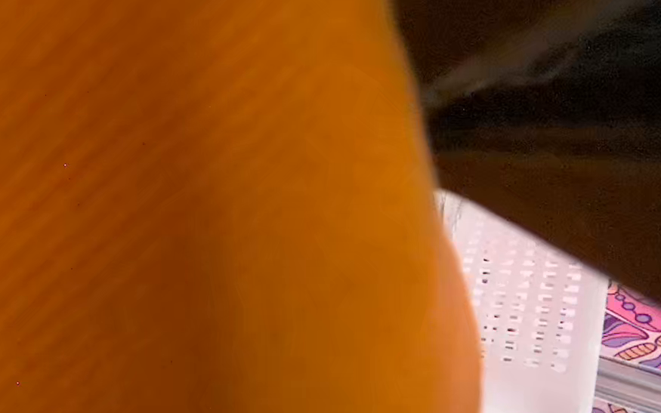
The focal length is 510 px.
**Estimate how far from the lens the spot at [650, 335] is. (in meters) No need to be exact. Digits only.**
0.64

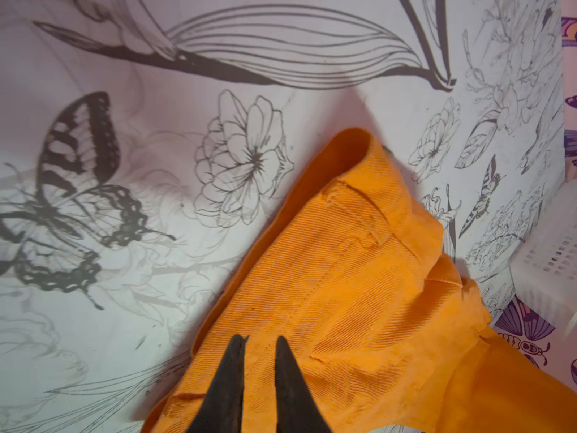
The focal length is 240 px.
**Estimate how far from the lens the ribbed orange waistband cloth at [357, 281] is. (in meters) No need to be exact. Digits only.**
0.18

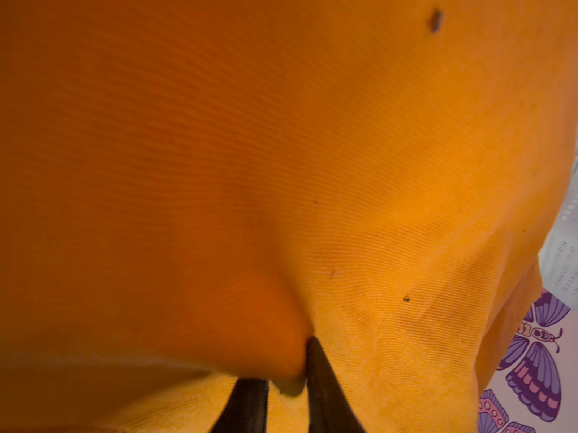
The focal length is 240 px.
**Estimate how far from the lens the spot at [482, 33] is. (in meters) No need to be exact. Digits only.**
0.06

